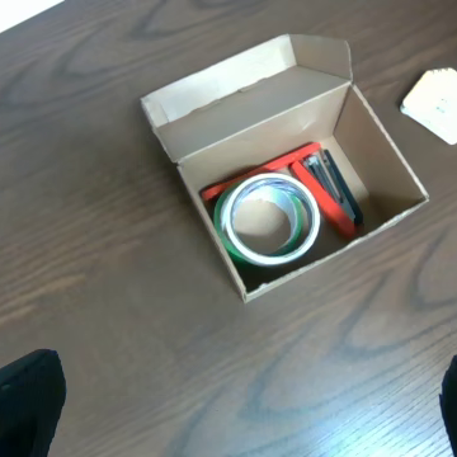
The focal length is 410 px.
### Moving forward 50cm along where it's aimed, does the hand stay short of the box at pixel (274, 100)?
no

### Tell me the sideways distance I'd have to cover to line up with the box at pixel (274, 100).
1.0in right.

